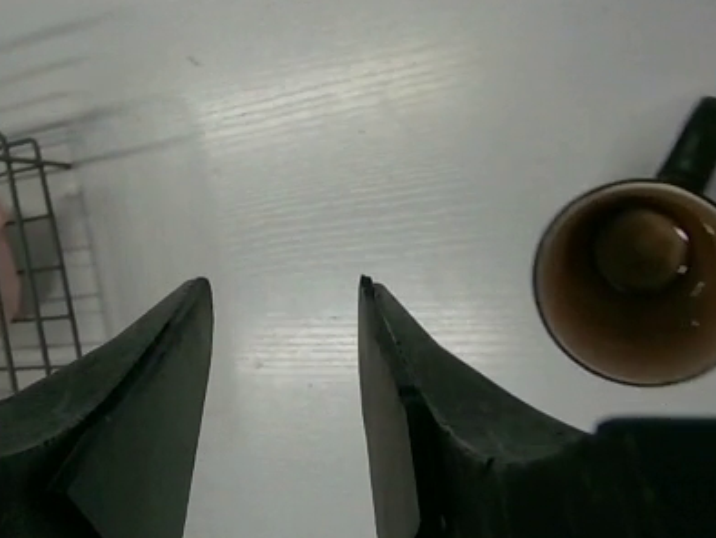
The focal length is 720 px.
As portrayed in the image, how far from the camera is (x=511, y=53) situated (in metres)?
0.31

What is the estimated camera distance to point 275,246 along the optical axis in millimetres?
376

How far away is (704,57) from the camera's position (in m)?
0.29

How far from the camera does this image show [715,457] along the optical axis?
0.04 metres

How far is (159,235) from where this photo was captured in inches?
15.84

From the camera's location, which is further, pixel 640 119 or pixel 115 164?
pixel 115 164

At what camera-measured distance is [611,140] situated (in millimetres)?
307

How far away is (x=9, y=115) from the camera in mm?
426

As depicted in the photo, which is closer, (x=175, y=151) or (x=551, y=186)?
(x=551, y=186)

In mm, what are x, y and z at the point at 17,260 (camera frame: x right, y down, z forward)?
(-215, -5, 436)

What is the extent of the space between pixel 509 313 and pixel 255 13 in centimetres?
19.5

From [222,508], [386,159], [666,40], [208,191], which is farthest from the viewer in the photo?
[222,508]

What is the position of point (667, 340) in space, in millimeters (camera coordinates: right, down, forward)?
(111, 25, 267)

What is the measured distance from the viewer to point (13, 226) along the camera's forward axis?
0.43 m

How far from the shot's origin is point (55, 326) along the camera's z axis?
444mm

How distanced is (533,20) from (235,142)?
0.16m

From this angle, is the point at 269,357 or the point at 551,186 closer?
the point at 551,186

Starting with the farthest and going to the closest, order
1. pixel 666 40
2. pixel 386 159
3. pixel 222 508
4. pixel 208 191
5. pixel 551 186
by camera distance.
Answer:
pixel 222 508 > pixel 208 191 > pixel 386 159 > pixel 551 186 > pixel 666 40

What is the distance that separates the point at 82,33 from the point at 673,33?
0.31m

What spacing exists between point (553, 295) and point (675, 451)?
229 millimetres

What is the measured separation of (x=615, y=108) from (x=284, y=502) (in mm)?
269

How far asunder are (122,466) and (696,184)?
21.2cm

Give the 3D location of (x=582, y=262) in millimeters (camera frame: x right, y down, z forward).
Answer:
(91, -3, 299)
